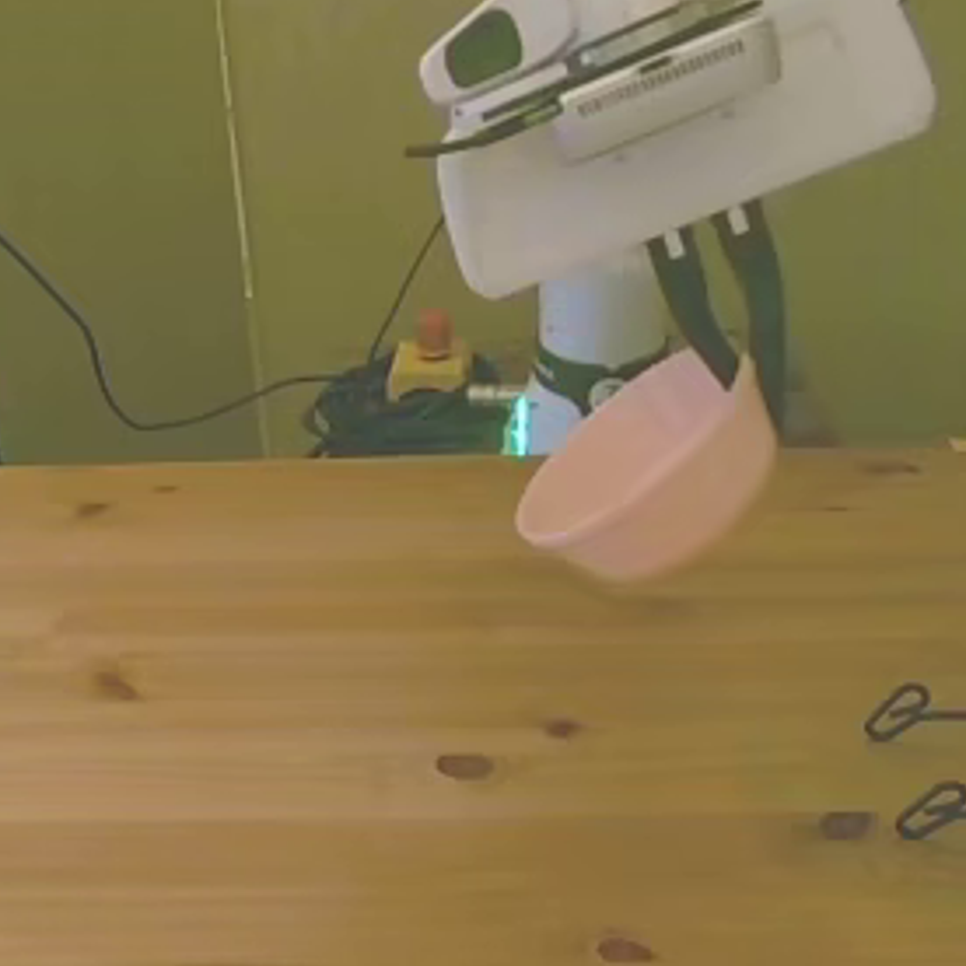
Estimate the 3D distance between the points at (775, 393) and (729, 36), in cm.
14.6
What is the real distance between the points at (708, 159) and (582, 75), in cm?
6.1
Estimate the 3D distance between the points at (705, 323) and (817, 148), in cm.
8.1
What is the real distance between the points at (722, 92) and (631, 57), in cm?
4.2
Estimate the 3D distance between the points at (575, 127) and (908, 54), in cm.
12.9
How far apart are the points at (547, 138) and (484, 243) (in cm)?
4.9
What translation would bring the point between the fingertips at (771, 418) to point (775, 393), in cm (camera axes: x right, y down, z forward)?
-0.2, -0.9, -1.4
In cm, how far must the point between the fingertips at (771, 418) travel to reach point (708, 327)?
5.2
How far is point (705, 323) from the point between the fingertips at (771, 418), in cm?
5.4
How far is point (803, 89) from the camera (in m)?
0.544
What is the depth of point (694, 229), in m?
0.574
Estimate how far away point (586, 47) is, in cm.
53.2
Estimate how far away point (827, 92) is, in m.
0.544
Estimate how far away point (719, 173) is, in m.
0.559
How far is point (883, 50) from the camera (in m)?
0.536
